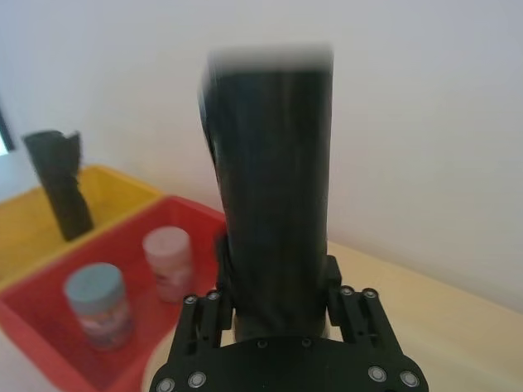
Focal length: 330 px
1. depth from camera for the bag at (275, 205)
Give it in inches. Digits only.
4.8
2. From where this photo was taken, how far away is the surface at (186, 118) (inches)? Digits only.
18.9
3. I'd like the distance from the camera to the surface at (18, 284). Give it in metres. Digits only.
0.328
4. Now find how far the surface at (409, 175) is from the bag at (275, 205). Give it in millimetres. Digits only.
268
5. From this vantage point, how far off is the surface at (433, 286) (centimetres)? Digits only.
33.9
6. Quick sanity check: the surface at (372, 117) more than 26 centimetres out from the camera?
Yes
